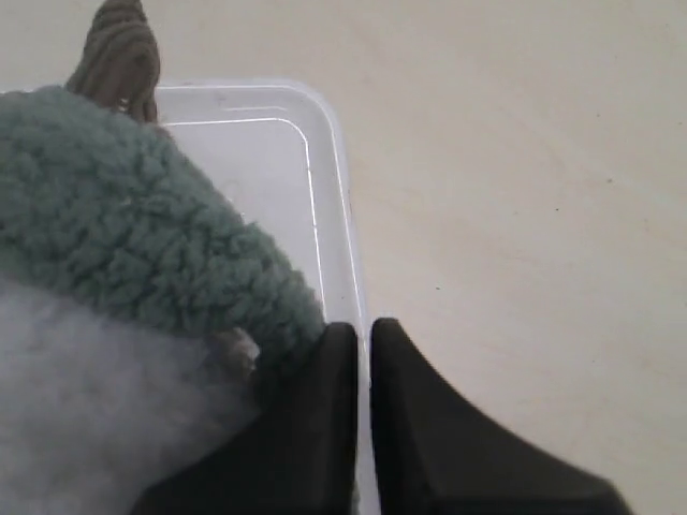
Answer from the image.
Q: Between the spot at (x=520, y=90) and the spot at (x=247, y=69), how far is it? In cm, please. Round it.
A: 16
Q: So how far away from us is the spot at (x=247, y=69) in this picture? In cm, please. Round it.
A: 28
Q: Tell me which of the spot at (x=304, y=116) and the spot at (x=543, y=104) is more distant from the lens.
A: spot at (x=543, y=104)
Q: Estimate how far from the lens the spot at (x=520, y=90) is. In cm, please. Round it.
A: 32
Q: Estimate how far from the lens the spot at (x=539, y=436) is. In cm, please. Round it.
A: 31
Q: Which is nearer to us in this shot, the spot at (x=203, y=148) or the spot at (x=581, y=264)?
A: spot at (x=203, y=148)
Q: Between the spot at (x=543, y=104) and the spot at (x=304, y=116), how far is it? In cm, please. Round it.
A: 15
Q: Give an estimate of the distance between the spot at (x=203, y=148) and the spot at (x=581, y=264). In cm, please. Round it.
A: 23
